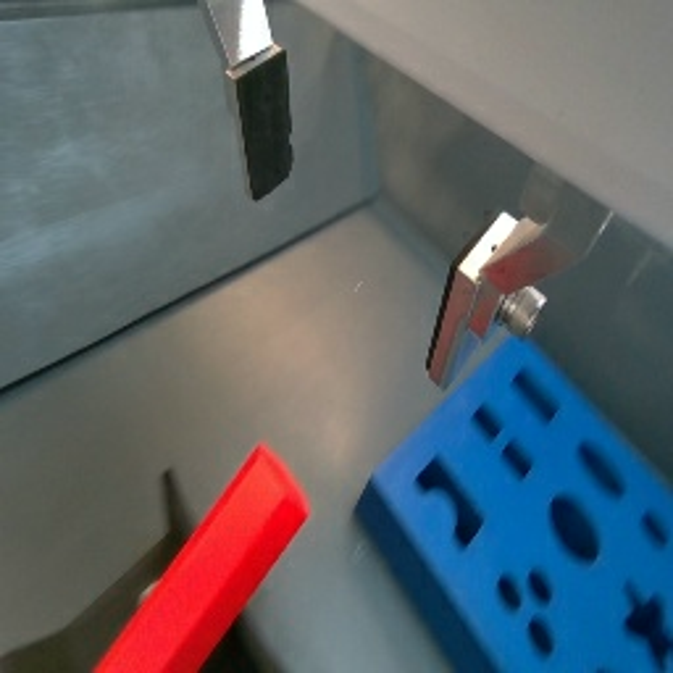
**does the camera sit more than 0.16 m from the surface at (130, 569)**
yes

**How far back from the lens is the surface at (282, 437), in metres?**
0.361 m

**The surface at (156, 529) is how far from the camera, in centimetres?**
29.8 cm

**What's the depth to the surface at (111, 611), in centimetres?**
26.0 cm

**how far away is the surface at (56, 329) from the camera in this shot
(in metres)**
0.337 m

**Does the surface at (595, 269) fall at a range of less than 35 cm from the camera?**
no

